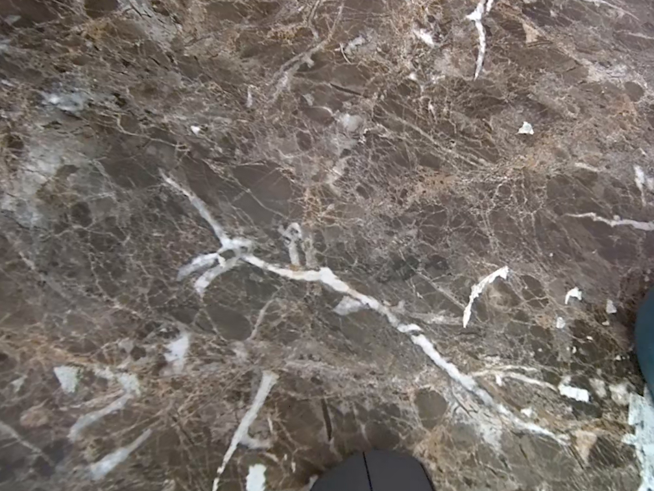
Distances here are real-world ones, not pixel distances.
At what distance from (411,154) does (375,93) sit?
40 millimetres

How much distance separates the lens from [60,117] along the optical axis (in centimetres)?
23.1

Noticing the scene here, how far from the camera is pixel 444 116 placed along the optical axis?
254 mm

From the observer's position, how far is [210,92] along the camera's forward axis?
24.3 cm

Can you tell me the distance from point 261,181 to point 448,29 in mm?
155

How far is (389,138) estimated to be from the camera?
24.5cm

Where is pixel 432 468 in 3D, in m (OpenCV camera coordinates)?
(0.048, 0.095, 0.188)

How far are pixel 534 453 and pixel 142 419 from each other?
174mm

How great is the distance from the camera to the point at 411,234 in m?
0.226

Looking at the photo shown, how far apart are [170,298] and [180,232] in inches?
1.14

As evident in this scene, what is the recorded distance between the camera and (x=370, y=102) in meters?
0.252

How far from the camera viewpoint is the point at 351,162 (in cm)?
23.7

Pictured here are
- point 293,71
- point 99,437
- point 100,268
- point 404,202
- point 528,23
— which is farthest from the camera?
point 528,23

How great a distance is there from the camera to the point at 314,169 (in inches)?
9.20

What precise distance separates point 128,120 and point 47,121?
0.032 meters

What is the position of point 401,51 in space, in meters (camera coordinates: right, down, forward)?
(0.047, -0.109, 0.267)

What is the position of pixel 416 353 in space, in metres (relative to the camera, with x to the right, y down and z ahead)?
(0.044, 0.049, 0.205)

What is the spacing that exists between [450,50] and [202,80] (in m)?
0.146

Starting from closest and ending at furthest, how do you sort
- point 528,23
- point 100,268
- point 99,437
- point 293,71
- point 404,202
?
point 99,437 < point 100,268 < point 404,202 < point 293,71 < point 528,23

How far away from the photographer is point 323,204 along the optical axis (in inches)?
8.94

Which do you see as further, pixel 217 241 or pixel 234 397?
pixel 217 241

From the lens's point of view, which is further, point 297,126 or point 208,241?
point 297,126

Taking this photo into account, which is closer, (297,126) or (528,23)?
(297,126)
